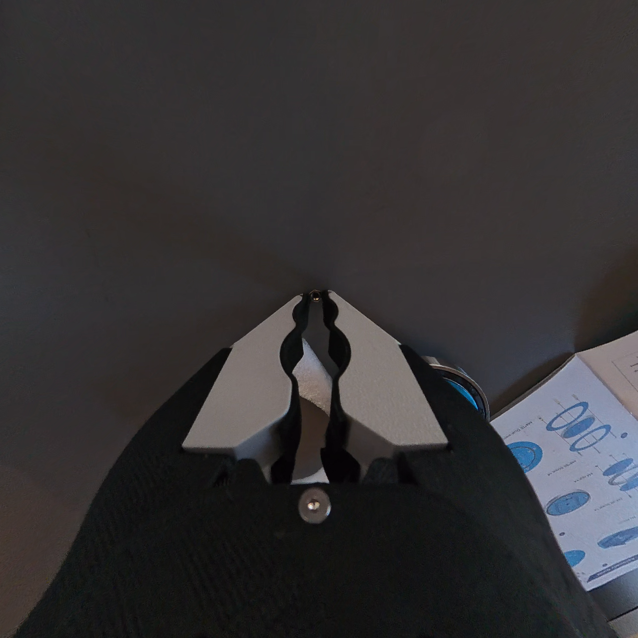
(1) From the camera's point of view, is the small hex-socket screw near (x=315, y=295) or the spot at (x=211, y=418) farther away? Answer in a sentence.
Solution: The small hex-socket screw near (x=315, y=295) is deeper.
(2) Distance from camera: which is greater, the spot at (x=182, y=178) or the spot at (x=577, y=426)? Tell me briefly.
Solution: The spot at (x=577, y=426), I'd say.
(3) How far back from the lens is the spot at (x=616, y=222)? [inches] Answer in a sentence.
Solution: Its depth is about 5.7 inches.
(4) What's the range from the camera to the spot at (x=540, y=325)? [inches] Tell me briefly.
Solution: Estimated at 6.6 inches.
